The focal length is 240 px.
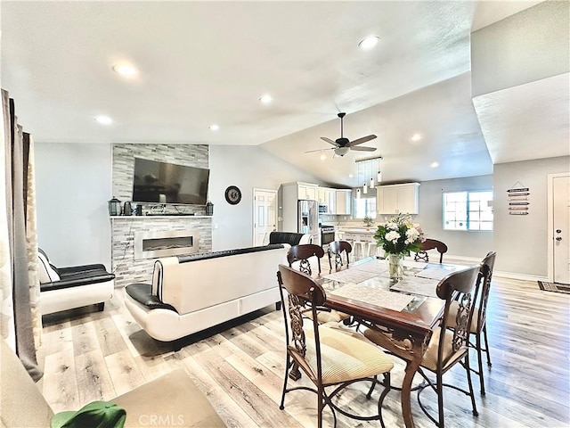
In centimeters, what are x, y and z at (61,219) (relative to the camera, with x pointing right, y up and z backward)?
(-390, -10, -426)

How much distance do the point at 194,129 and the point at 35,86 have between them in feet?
7.28

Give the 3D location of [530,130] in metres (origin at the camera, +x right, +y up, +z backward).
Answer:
(3.48, 1.18, -3.47)

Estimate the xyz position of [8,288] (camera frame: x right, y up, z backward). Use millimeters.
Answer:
(-1525, -410, -1351)

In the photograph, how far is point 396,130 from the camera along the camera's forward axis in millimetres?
5156

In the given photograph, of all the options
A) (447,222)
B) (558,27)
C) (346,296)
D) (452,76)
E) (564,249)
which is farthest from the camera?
(447,222)

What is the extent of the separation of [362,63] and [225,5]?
5.26 ft

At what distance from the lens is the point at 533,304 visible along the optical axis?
3.64m

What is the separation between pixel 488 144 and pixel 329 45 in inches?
148

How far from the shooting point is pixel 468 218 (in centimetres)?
722

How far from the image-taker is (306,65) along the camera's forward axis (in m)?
2.50

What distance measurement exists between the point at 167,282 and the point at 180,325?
45cm

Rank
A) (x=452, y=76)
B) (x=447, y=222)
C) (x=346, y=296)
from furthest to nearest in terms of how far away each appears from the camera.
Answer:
(x=447, y=222), (x=452, y=76), (x=346, y=296)

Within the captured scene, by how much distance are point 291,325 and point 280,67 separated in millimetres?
2374

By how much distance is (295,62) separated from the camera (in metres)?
2.42

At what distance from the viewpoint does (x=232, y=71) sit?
2453mm

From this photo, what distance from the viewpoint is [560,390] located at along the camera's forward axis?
1905mm

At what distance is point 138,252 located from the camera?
4.93m

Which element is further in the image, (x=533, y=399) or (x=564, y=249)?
(x=564, y=249)

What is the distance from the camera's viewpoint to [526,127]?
11.0ft

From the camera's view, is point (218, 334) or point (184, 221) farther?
point (184, 221)

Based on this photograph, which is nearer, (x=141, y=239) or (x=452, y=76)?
(x=452, y=76)

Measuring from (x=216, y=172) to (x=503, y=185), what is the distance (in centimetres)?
648
